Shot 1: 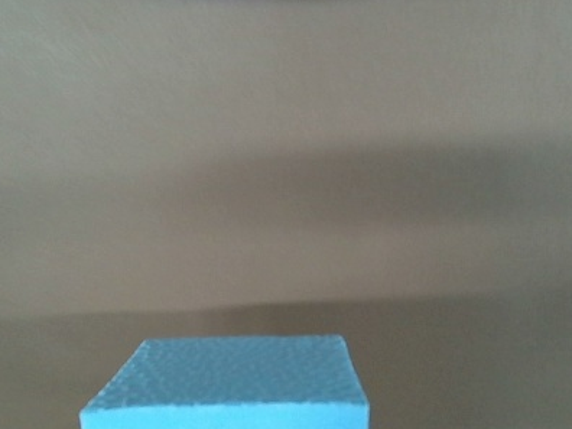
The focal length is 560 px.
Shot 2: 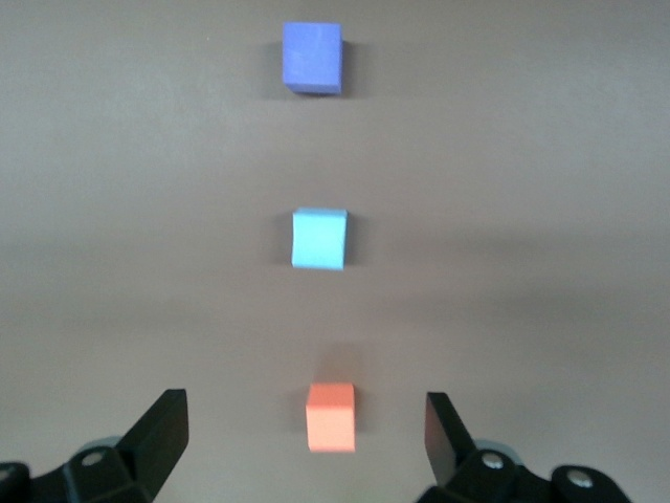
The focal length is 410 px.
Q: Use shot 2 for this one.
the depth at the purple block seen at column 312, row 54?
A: Around 423mm.
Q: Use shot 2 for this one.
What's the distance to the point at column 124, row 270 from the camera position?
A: The point at column 124, row 270 sits about 551mm away.
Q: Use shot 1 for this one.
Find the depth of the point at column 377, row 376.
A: Maybe 231mm.
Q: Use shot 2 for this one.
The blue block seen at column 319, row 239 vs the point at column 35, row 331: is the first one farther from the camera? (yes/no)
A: No
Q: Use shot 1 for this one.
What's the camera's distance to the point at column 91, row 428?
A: Around 111mm.
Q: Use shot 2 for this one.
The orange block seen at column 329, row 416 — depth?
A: Roughly 526mm from the viewpoint.
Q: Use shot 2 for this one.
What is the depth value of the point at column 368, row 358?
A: Around 565mm.
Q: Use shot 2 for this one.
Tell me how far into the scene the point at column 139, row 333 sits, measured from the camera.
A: Maybe 571mm.
